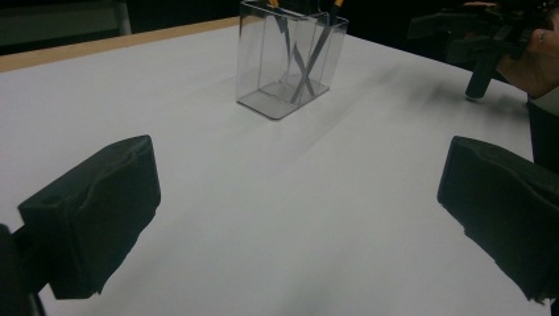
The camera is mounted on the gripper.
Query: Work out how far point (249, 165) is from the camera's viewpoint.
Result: 9.5 in
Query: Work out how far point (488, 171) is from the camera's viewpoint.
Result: 2.8 in
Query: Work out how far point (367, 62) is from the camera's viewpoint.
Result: 19.2 in
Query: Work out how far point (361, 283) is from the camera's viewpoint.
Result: 6.7 in
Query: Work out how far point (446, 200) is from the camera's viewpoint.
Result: 3.3 in
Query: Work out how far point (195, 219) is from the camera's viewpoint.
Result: 7.5 in
